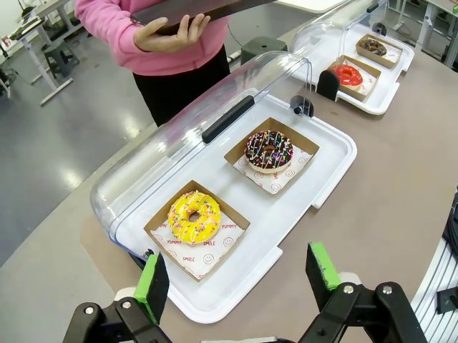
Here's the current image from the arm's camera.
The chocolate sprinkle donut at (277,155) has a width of 9.1 centimetres.
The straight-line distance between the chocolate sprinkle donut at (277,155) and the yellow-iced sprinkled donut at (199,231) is 19.9 centimetres.
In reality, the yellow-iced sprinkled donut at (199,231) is 9.1 centimetres wide.
